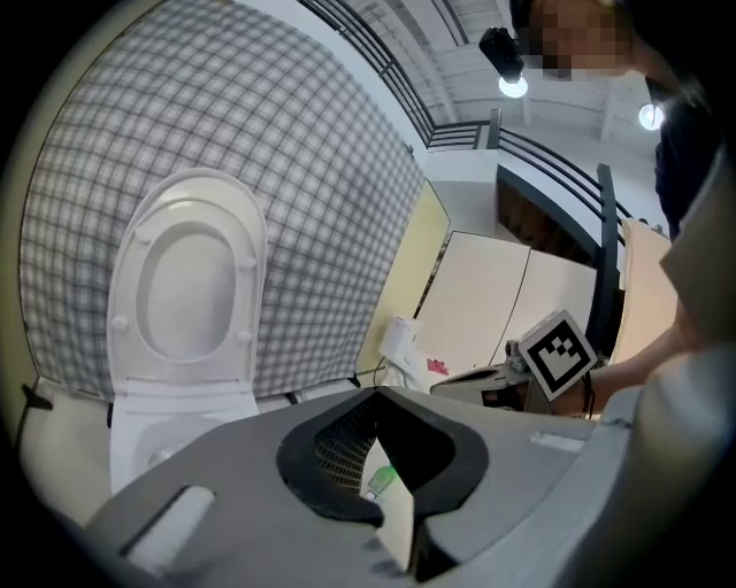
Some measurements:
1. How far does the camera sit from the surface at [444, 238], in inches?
68.7
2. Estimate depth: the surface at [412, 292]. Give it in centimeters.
159.7
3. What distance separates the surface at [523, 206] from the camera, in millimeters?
1787
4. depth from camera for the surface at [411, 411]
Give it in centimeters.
7.4
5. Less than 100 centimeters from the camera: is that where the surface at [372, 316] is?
No
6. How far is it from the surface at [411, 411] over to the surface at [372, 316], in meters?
1.205
